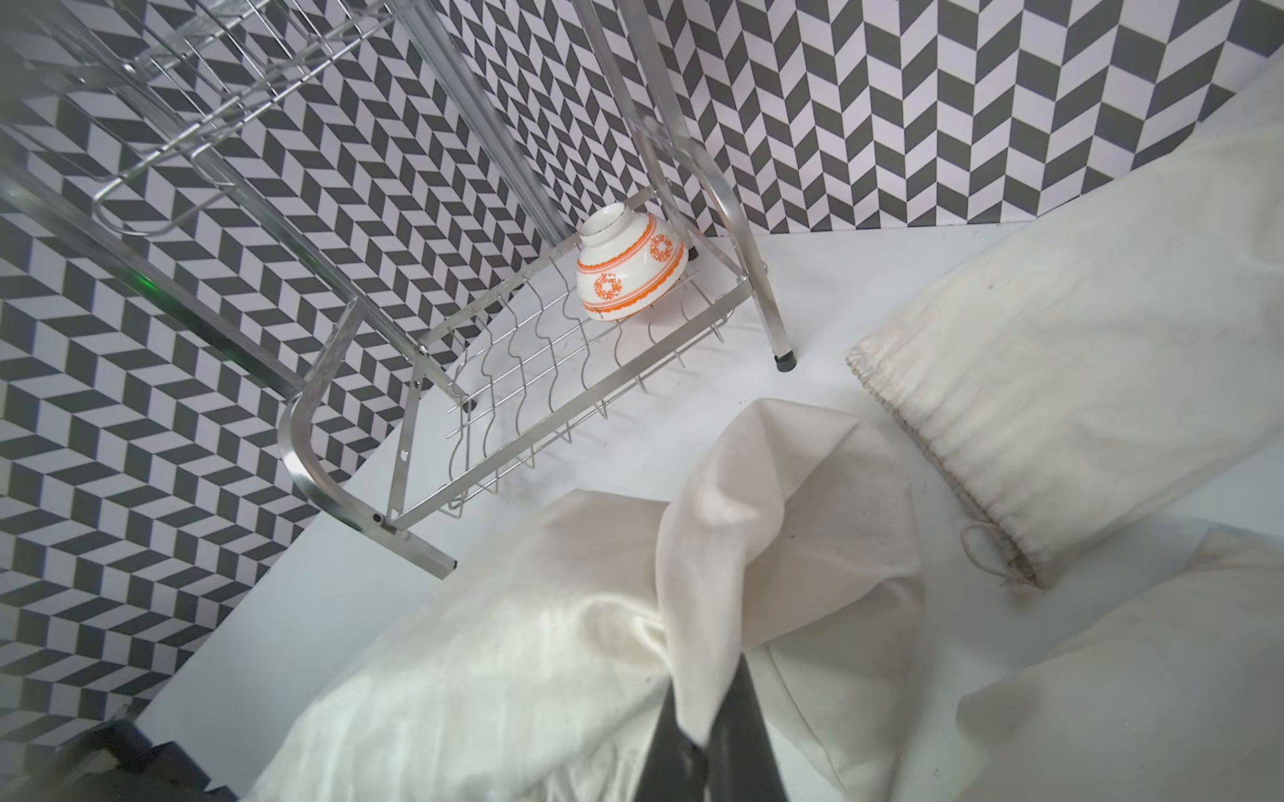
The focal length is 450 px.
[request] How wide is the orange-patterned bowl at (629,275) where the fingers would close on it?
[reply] 106 mm
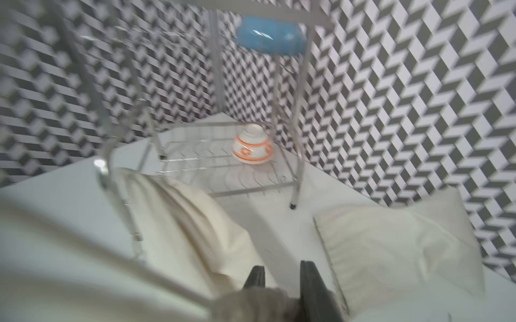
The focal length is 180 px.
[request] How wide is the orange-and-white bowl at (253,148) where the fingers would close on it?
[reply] 100 mm
